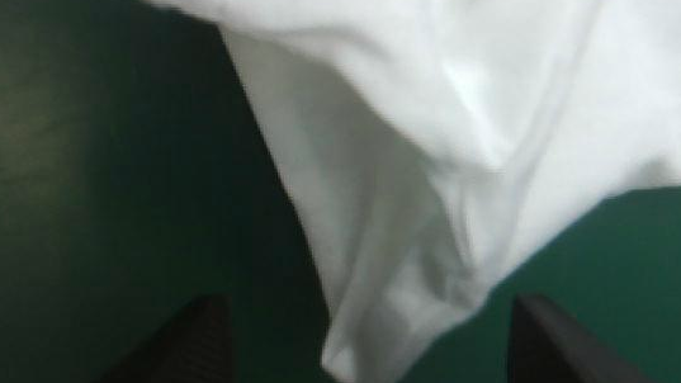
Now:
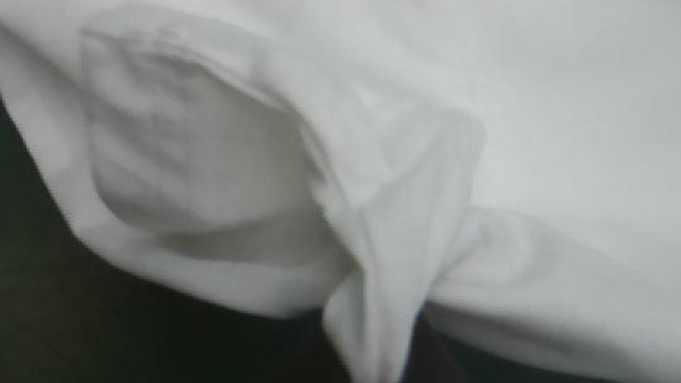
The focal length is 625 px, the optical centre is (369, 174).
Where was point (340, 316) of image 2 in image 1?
moved
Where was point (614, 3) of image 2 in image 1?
out of view
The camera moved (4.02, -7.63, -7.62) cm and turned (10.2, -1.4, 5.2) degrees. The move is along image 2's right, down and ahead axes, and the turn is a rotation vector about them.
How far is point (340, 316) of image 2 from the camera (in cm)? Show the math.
Same point in image 1: it moved, so can't triangulate
Estimated depth ≈ 10.4 cm
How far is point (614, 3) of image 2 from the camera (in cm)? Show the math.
Same point in image 1: out of view, so can't triangulate
Estimated depth ≈ 19.4 cm
